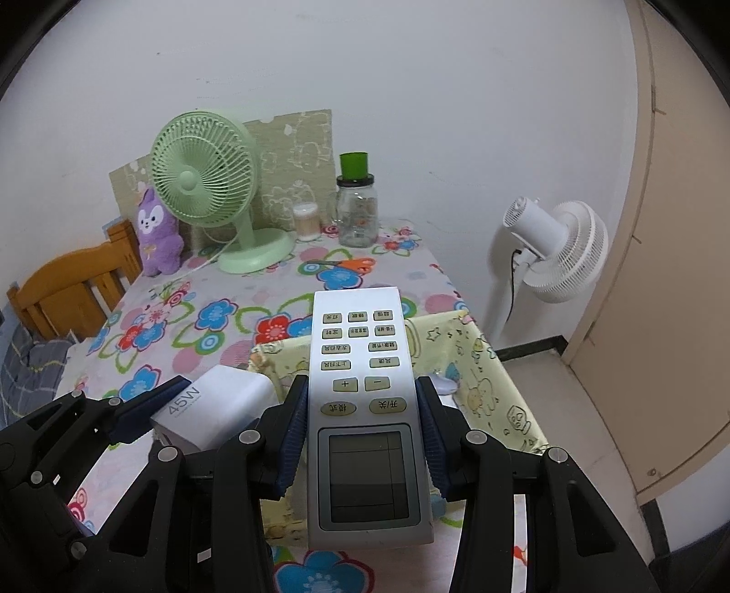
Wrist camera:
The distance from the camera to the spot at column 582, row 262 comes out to forty-seven centimetres.
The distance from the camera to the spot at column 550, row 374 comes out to one hundred eleven centimetres.
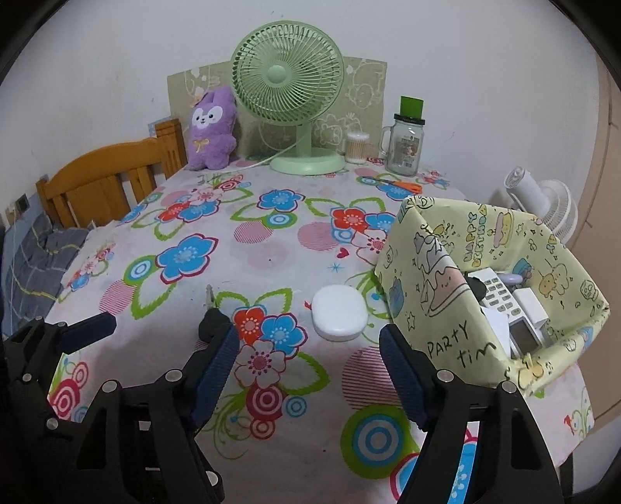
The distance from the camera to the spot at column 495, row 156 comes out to fifty-four centimetres.
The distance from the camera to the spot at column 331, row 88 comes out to thirty-three centimetres.
